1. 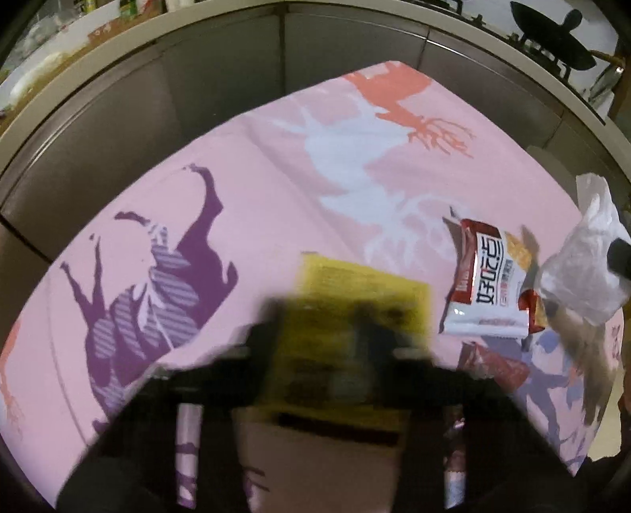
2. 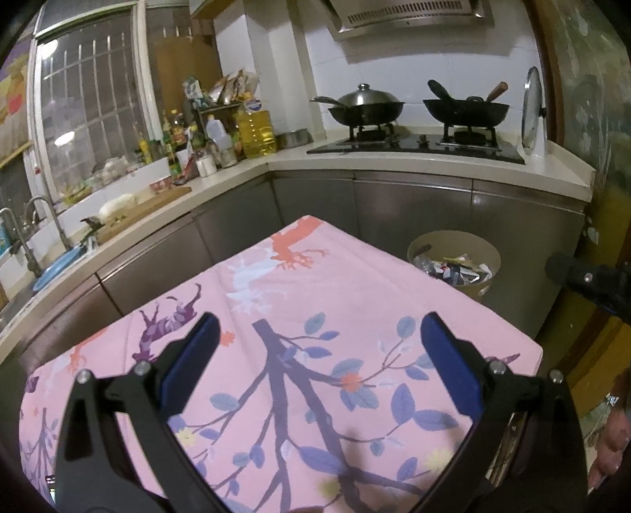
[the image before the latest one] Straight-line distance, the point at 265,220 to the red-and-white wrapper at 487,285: 5.9 inches.
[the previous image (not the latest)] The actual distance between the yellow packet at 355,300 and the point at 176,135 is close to 19.3 inches.
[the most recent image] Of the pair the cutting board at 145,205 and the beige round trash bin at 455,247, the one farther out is the cutting board.
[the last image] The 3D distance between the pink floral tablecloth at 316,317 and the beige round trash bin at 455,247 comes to 15.8 inches.
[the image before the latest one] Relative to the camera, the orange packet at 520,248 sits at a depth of 4.9 inches.
